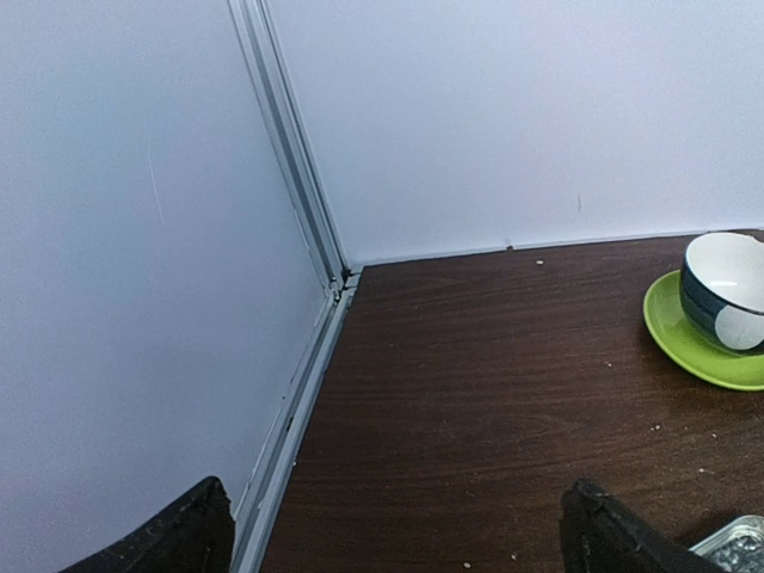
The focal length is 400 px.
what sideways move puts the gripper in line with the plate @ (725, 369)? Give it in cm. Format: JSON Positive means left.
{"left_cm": -24.6}
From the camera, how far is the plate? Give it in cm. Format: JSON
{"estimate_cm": 22.6}
